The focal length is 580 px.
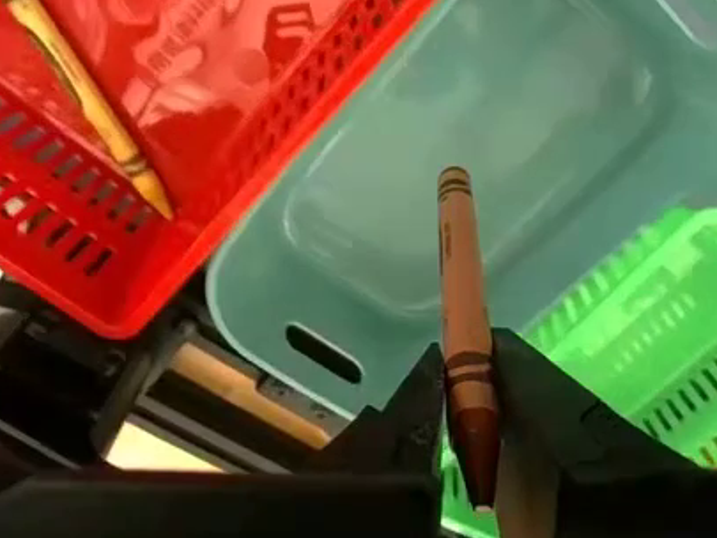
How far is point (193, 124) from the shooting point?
195 millimetres

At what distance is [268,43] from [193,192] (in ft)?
0.191

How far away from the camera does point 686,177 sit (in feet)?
0.553

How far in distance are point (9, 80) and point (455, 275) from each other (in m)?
0.166

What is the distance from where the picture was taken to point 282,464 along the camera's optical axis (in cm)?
25.4

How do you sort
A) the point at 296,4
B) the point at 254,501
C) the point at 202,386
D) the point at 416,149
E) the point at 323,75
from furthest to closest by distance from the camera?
the point at 202,386 → the point at 416,149 → the point at 296,4 → the point at 323,75 → the point at 254,501

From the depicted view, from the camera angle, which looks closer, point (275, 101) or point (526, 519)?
point (526, 519)

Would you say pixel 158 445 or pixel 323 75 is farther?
pixel 158 445

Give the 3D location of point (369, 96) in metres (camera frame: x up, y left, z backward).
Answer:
(0.058, -0.004, -0.192)

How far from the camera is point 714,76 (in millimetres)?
159

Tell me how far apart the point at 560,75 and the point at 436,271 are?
85 millimetres

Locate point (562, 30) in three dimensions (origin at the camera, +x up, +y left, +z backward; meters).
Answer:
(0.077, -0.066, -0.180)

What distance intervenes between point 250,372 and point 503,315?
104 millimetres

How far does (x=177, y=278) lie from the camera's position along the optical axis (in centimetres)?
16.5

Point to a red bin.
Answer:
(257, 131)

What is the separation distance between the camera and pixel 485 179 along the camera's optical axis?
0.207 metres

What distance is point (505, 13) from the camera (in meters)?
0.178

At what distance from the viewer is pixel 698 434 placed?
0.764 ft
